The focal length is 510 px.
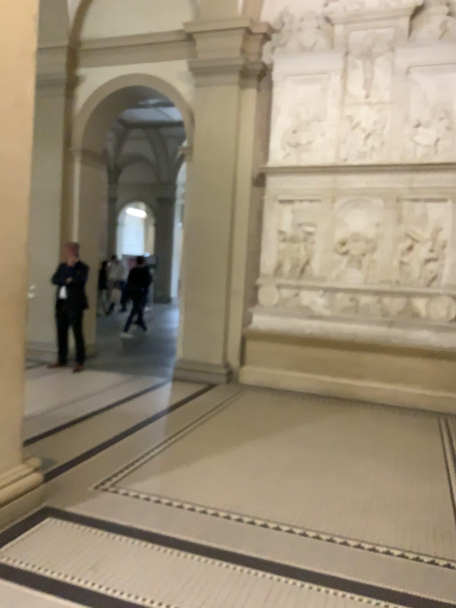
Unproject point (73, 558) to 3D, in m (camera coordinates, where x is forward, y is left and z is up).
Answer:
(2.66, 0.80, -1.32)

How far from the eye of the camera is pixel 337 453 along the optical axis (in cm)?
436

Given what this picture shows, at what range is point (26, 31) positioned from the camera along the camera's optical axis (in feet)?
9.66

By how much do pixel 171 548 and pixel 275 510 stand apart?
0.79 metres

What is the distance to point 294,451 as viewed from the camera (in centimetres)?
436

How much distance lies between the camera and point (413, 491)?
12.2 feet

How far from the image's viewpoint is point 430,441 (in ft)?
15.9

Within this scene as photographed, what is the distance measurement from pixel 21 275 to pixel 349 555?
2.49 metres

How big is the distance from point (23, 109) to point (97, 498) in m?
2.43

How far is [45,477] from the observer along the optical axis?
3.47 m

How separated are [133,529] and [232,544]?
0.58m

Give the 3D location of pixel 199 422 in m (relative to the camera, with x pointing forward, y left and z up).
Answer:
(4.98, 0.29, -1.17)

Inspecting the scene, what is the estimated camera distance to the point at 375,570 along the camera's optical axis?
2705 millimetres

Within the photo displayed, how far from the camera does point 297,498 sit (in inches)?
137

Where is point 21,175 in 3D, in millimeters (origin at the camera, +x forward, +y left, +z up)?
(2959, 1196, 729)

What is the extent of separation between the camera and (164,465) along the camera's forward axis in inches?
155
